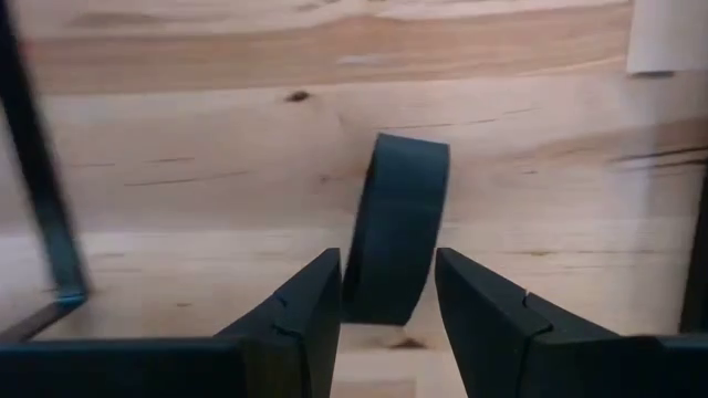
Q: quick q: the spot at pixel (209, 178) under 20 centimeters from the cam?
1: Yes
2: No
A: 1
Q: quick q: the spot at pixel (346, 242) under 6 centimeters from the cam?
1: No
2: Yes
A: 1
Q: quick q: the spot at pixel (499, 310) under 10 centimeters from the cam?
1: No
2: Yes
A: 2
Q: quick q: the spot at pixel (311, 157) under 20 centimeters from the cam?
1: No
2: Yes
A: 2
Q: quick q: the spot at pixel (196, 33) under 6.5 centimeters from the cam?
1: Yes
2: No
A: 2
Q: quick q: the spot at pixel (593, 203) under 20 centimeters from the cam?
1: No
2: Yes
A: 2
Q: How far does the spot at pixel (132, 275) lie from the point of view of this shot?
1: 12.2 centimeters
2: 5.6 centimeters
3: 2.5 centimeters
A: 1
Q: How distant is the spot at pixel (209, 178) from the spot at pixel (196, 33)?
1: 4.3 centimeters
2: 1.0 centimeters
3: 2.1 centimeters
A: 1
